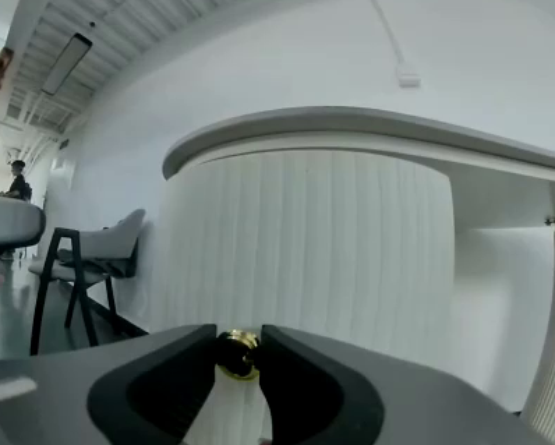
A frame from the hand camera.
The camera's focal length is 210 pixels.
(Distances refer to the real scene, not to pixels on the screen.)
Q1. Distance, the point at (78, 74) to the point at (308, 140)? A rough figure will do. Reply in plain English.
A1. In the real scene, the point at (78, 74) and the point at (308, 140) are separated by 3238 millimetres, point to point.

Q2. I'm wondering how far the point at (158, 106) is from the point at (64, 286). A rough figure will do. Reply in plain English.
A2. The straight-line distance between the point at (64, 286) and the point at (158, 106) is 1927 millimetres.

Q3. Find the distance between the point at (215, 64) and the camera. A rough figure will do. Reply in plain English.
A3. The distance from the camera to the point at (215, 64) is 1055 millimetres.

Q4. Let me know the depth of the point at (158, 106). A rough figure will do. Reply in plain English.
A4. From the viewpoint of this photo, the point at (158, 106) is 1187 millimetres away.

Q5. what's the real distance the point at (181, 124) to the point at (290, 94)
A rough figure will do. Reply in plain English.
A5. The segment joining the point at (181, 124) and the point at (290, 94) has a length of 638 millimetres.

